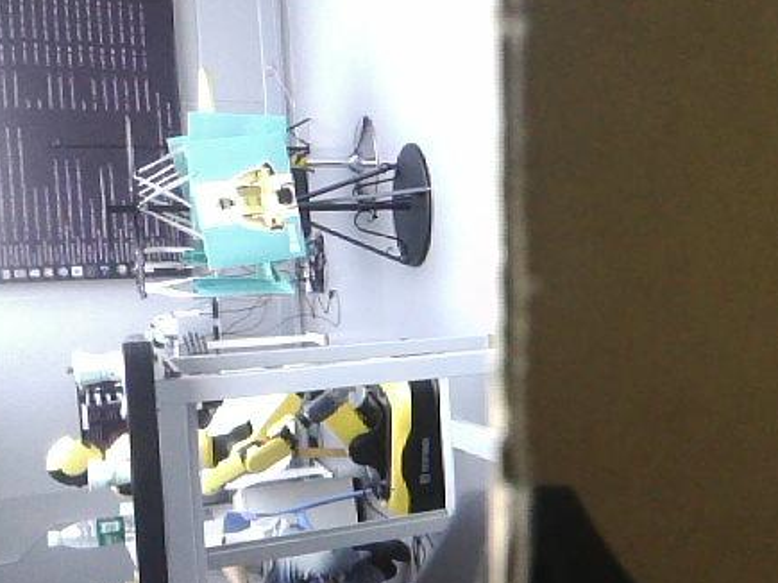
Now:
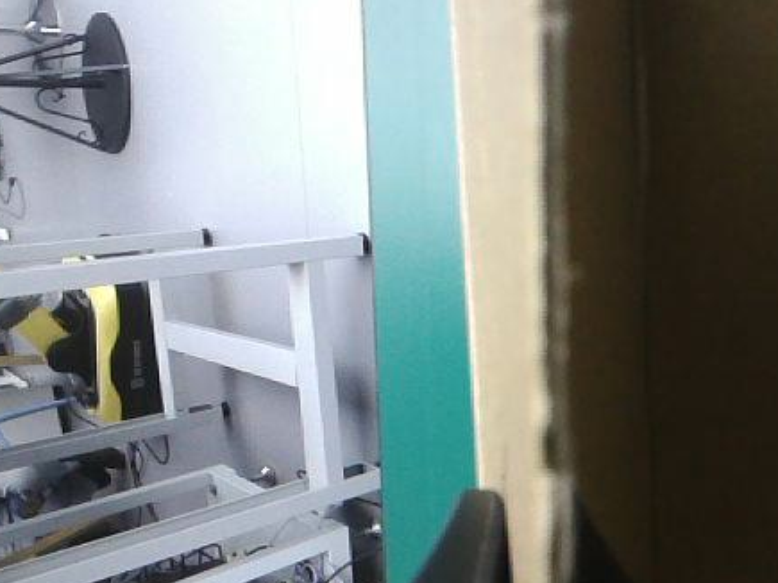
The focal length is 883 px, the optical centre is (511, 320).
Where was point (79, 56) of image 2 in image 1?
[391, 182]
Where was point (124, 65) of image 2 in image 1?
[427, 187]
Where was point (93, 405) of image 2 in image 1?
[386, 497]
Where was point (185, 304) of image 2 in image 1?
[469, 405]
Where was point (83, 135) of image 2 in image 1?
[390, 250]
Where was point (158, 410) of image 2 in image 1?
[440, 506]
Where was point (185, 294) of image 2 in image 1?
[469, 394]
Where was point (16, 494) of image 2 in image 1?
[316, 577]
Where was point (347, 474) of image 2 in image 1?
out of view
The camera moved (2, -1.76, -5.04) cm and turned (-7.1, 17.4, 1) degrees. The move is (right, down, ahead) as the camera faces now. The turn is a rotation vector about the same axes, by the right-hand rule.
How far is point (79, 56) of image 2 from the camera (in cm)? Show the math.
Match in image 1: (391, 182)
Lens distortion: small
Corrected for the turn = (391, 182) rotated by (7.1, -17.4, -1) degrees = (84, 52)
Disparity in x = 84 - 79 = 5 px, too small to triangulate
Depth ≈ 348.1 cm
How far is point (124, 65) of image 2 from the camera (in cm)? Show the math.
Match in image 1: (427, 187)
Lens distortion: small
Corrected for the turn = (427, 187) rotated by (7.1, -17.4, -1) degrees = (128, 60)
Disparity in y = 60 - 65 = -5 px, too small to triangulate
Depth ≈ 317.0 cm
